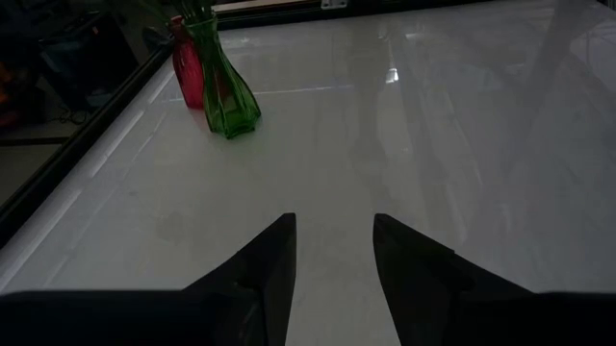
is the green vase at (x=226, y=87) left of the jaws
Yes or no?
Yes.
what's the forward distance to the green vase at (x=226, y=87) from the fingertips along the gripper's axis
Roughly 24.9 centimeters.
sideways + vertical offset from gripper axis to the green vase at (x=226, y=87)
10.1 centimeters to the left; 3.0 centimeters up.
